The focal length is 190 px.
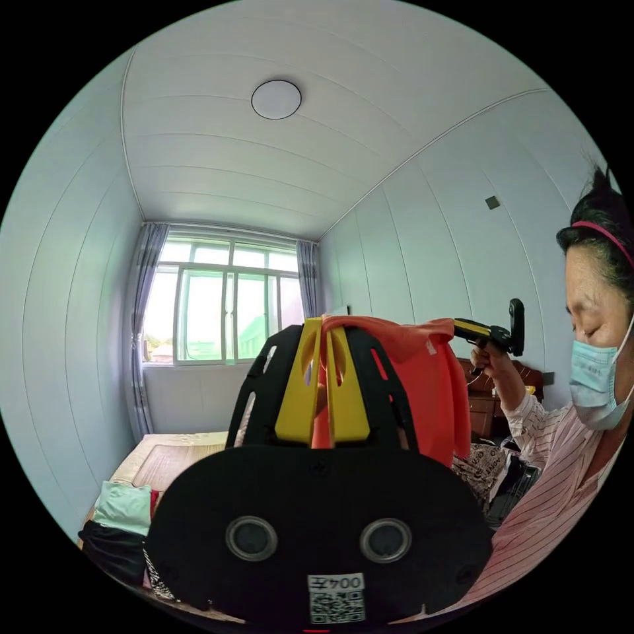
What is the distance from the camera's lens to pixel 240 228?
268.5cm

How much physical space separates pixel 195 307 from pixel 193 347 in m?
0.589

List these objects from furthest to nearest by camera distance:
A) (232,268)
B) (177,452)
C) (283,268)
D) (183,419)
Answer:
(283,268) > (232,268) > (183,419) > (177,452)

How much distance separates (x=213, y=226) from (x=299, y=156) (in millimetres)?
1728

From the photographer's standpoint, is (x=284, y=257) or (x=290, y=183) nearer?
(x=290, y=183)

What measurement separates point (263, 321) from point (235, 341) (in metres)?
0.544

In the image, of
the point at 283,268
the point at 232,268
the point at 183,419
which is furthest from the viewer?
the point at 283,268

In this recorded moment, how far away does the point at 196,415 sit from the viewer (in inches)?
79.92

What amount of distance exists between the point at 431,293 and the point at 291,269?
95.91 inches

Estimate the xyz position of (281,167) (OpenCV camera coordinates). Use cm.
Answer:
(-44.7, -183.1, 171.4)

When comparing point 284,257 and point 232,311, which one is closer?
point 232,311

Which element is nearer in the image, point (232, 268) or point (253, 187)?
point (253, 187)

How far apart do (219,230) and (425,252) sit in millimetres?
2949

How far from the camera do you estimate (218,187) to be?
5.917 ft

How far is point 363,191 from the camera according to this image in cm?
218.1

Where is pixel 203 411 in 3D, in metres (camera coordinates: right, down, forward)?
(-1.587, 1.209, 2.093)

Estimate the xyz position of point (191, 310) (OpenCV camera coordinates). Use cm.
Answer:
(-187.2, -18.3, 233.8)

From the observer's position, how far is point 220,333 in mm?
2505

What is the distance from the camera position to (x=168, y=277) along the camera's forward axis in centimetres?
219.9

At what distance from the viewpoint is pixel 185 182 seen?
1.545m

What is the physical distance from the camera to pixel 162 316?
6.870ft

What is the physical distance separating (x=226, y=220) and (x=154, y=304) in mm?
1685

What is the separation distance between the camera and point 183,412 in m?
1.949
